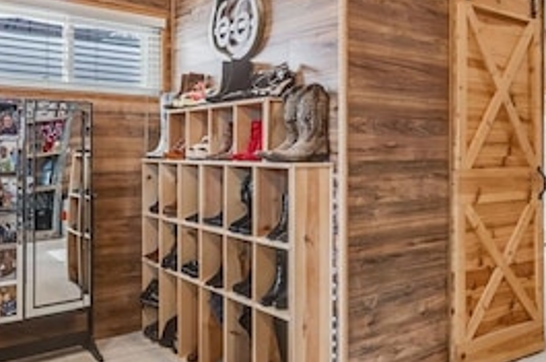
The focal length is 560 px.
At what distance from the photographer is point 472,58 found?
10.2 ft

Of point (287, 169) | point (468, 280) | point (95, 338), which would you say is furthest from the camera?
point (95, 338)

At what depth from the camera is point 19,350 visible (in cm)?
324

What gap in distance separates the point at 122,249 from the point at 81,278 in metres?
0.42

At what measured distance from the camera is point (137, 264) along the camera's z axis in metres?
3.89

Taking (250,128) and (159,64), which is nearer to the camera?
(250,128)

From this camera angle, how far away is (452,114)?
3.04 m

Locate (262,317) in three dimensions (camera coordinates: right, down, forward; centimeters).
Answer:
(-5, 65, 274)

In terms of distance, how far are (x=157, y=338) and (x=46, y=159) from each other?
1.34 metres

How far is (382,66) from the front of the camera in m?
2.72

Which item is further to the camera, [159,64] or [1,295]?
[159,64]

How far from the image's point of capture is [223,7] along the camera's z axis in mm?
3295

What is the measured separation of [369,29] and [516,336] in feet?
6.85

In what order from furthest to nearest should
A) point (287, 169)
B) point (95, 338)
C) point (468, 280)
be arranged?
point (95, 338) > point (468, 280) > point (287, 169)

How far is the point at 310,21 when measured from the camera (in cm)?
275

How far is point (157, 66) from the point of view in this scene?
12.9ft

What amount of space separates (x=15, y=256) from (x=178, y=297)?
946 millimetres

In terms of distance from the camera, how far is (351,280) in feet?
8.64

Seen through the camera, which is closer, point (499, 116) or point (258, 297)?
point (258, 297)

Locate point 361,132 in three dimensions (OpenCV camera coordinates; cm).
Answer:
(42, -23, 264)

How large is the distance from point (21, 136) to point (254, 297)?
161cm

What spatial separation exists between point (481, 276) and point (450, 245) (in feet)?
1.09

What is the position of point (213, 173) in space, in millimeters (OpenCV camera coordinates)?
(-331, -47, 3141)
